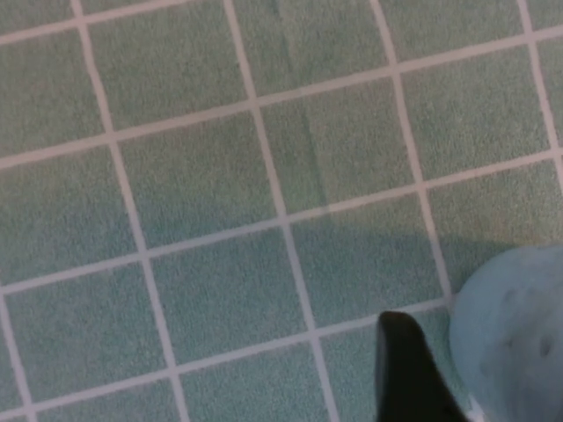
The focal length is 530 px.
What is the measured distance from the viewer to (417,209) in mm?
212

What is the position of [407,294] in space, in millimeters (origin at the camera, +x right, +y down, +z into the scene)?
(49, 31, 211)

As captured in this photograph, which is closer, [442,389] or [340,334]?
[442,389]

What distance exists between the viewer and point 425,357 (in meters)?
0.093

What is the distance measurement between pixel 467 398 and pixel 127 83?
0.179 meters

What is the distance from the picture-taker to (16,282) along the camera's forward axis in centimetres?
20.1

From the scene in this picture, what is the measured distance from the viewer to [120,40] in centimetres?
20.7

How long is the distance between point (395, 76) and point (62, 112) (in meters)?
0.130

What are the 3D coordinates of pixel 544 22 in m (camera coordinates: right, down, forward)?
(0.105, -0.078, 0.216)

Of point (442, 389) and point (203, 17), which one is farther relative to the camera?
point (203, 17)

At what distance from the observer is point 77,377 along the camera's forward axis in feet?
0.659

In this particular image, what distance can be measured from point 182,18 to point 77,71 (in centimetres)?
4.5

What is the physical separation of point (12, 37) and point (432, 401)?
0.200 metres

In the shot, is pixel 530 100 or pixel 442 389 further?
pixel 530 100

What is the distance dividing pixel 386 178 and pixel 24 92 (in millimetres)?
142

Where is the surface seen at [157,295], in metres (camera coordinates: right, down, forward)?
(-0.048, 0.030, 0.204)

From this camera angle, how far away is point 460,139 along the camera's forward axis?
215 millimetres

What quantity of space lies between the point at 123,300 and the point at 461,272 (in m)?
0.131

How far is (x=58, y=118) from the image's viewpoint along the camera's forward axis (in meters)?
0.204

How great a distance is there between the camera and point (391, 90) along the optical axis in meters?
0.213

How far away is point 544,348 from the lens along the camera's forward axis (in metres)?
0.135
